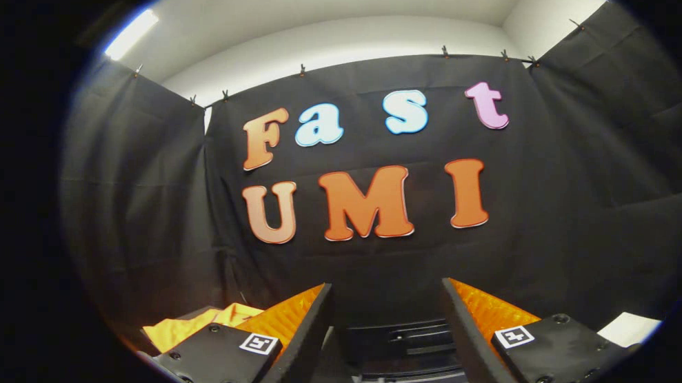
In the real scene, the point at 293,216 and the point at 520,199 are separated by 1055 mm, point to point.
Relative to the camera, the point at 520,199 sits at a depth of 768 mm.
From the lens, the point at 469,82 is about 899 mm away.
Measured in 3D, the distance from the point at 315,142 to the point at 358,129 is 213 mm.
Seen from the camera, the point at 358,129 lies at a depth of 985 mm.
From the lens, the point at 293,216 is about 1001 mm away.
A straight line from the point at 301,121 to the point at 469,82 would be 928 mm long.
